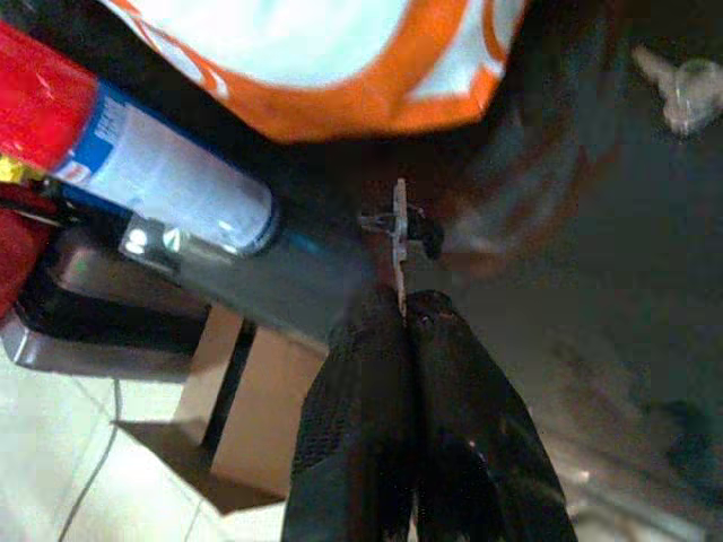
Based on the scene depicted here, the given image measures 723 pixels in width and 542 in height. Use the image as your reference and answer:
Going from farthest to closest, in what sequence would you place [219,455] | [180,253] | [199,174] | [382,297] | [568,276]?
[219,455] → [180,253] → [199,174] → [568,276] → [382,297]

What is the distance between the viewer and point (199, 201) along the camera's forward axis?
29.2 centimetres

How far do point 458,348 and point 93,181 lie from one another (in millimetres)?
248

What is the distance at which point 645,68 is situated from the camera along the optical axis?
230mm

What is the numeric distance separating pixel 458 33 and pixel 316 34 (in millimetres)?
70

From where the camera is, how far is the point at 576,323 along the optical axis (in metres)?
0.224

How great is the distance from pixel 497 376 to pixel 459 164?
0.742ft

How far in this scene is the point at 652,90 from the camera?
226mm

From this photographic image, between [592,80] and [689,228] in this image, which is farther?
[592,80]

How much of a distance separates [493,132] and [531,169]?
3.5 cm

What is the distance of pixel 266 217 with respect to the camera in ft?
1.089

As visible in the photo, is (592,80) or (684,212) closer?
(684,212)

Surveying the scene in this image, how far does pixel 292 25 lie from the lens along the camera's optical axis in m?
0.187

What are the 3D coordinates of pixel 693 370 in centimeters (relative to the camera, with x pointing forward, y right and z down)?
(19.5, 13.9, 4.2)

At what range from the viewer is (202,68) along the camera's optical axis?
215 mm

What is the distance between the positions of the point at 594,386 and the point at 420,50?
17.7cm

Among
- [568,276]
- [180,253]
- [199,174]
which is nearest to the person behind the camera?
[568,276]

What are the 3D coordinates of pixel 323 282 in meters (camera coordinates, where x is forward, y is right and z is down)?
(0.318, -0.029, 0.007)

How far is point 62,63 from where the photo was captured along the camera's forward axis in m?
0.227

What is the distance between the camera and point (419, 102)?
23.5 cm

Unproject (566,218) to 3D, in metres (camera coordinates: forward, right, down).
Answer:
(0.237, 0.103, -0.028)

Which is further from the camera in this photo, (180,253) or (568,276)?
(180,253)
